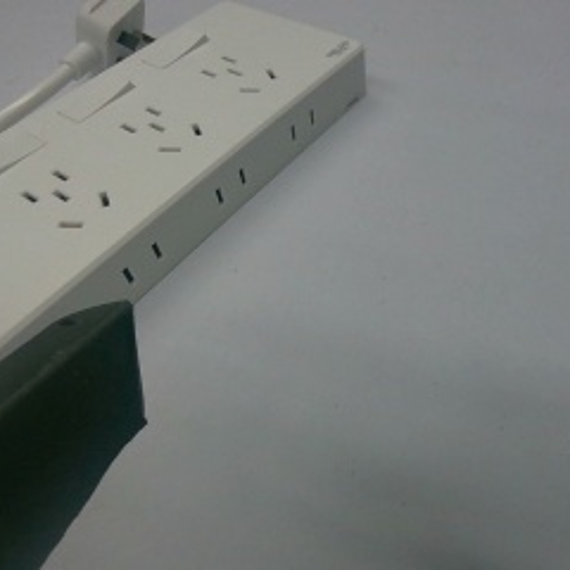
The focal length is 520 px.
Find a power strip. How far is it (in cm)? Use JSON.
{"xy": [39, 231], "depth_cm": 16.5}
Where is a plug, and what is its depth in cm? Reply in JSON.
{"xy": [105, 24], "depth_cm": 23.4}
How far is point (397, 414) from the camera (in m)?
0.148
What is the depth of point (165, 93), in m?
0.208
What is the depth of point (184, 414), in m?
0.151
